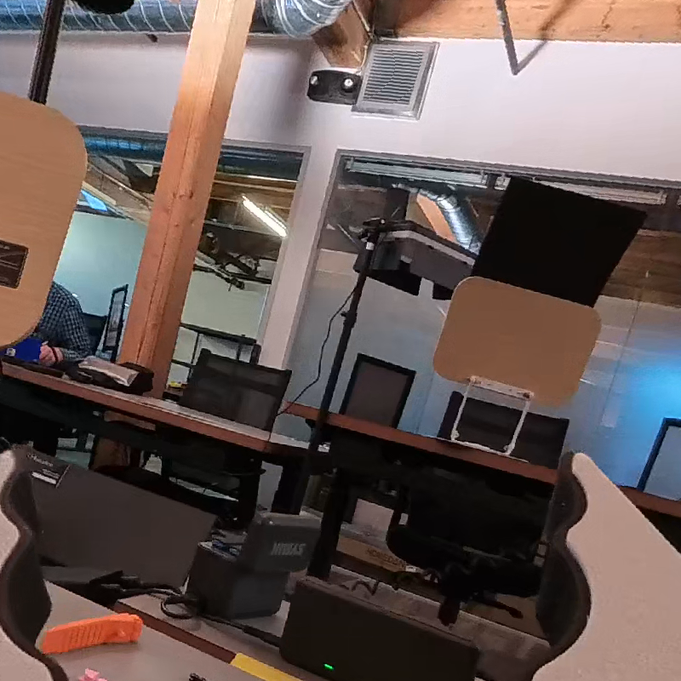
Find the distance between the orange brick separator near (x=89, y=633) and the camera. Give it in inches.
approximately 14.4 inches
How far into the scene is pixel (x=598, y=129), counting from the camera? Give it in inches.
approximately 156.1 inches
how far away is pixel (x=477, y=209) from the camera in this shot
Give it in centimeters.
approximately 449.5 centimeters
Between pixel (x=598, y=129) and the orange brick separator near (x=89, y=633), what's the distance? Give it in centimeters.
approximately 404.5 centimeters
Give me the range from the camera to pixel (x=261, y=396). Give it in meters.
approximately 2.737 meters
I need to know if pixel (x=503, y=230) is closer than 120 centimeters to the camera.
nope
